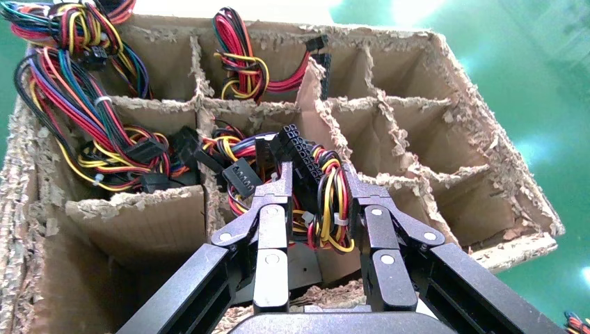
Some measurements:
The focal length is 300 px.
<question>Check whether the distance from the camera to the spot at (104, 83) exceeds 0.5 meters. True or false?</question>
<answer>false</answer>
